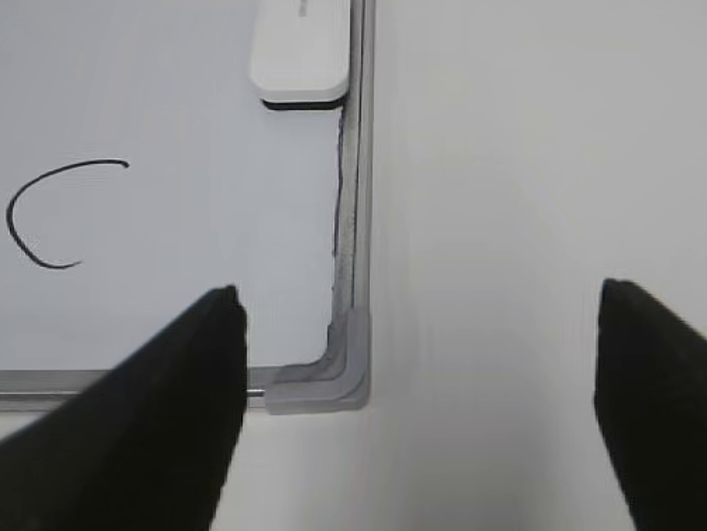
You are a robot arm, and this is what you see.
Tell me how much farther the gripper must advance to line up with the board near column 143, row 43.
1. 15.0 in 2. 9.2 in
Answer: 1. 15.0 in
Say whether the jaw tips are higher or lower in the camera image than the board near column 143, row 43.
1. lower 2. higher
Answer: 1. lower
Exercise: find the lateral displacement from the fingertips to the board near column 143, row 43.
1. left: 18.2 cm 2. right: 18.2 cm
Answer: 1. left: 18.2 cm
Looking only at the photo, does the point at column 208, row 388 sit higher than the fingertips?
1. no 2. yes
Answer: 1. no
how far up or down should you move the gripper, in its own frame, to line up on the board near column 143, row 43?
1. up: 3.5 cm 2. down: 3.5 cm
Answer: 2. down: 3.5 cm
